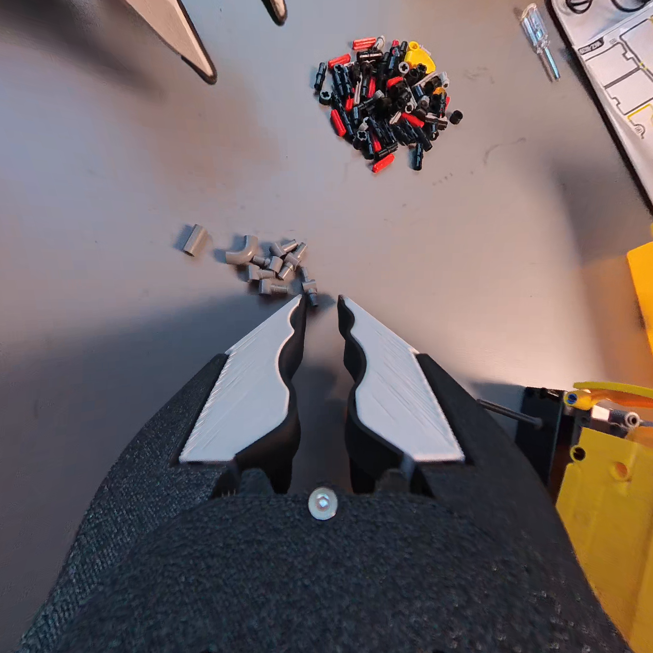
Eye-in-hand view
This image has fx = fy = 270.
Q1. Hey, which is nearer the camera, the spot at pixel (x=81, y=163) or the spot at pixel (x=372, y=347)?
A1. The spot at pixel (x=372, y=347)

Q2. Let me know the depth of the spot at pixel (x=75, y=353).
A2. Approx. 13.6 cm

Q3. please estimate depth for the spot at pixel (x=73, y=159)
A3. Approx. 14.8 cm

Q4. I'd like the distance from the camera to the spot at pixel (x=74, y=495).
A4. Approx. 12.7 cm

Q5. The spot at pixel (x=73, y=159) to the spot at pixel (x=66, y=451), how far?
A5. Approx. 15.2 cm

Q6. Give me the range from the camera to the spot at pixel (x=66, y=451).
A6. Approx. 12.9 cm

